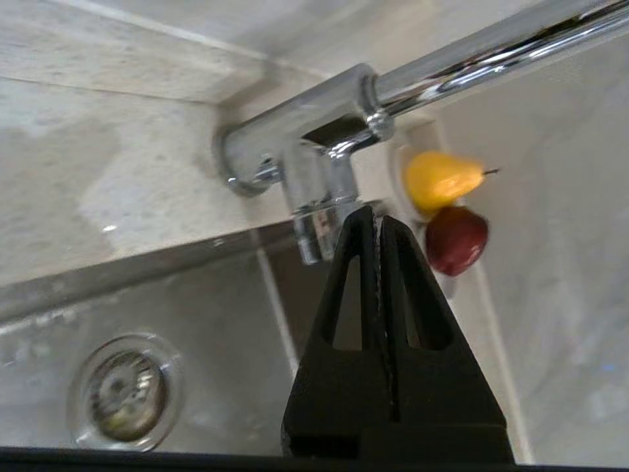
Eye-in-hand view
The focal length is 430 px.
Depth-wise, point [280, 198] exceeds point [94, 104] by 12 centimeters.
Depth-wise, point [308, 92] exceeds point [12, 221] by 8 centimeters.
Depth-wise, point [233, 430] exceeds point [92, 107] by 28 centimeters.
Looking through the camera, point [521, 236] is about 56 centimeters away.
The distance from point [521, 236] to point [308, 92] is 42 centimeters.
